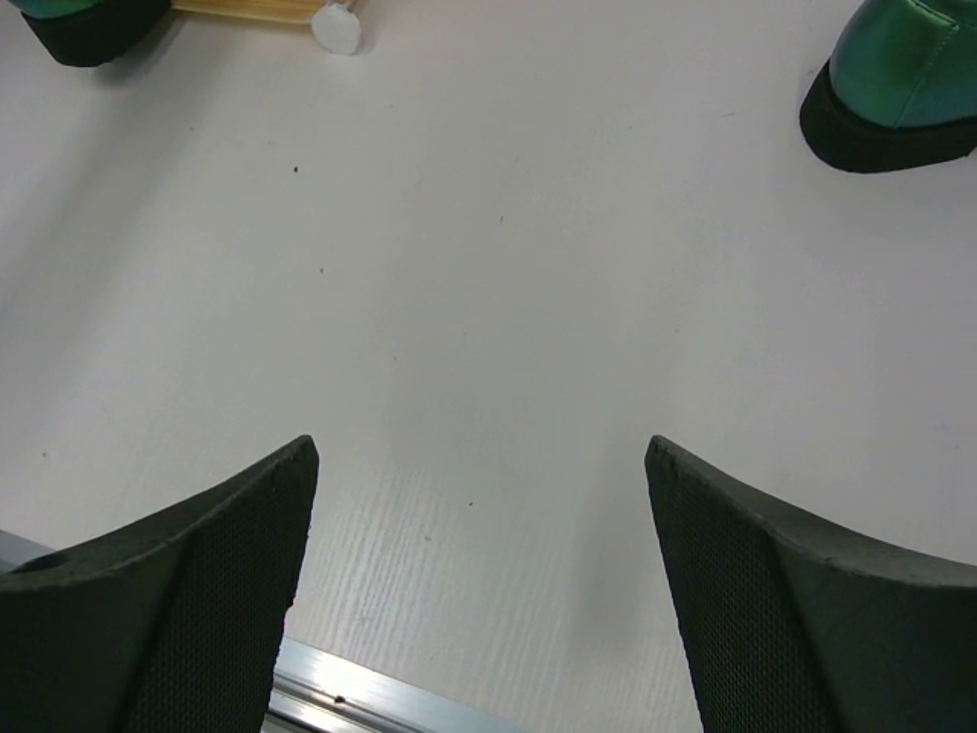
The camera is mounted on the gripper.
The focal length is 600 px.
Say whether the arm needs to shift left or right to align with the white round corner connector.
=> left
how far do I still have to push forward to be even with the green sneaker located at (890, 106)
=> 0.226 meters
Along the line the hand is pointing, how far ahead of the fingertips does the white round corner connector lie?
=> 0.390 meters
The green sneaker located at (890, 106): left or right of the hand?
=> right
